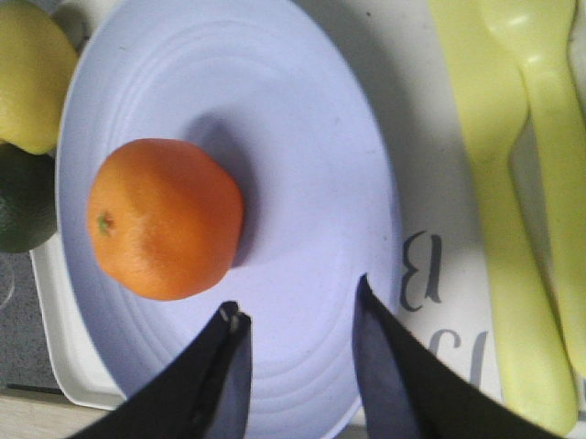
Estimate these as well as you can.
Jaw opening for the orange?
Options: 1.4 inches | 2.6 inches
2.6 inches
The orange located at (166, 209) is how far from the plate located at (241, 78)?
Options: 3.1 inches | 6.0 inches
3.1 inches
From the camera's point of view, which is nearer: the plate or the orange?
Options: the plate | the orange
the orange
